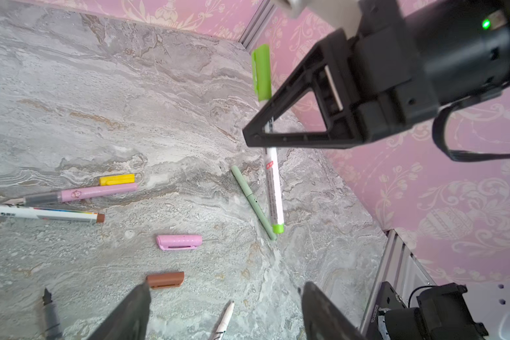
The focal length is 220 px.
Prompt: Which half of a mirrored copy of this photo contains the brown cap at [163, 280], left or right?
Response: Right

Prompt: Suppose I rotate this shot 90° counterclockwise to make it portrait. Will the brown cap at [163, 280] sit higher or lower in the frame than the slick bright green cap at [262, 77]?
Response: Lower

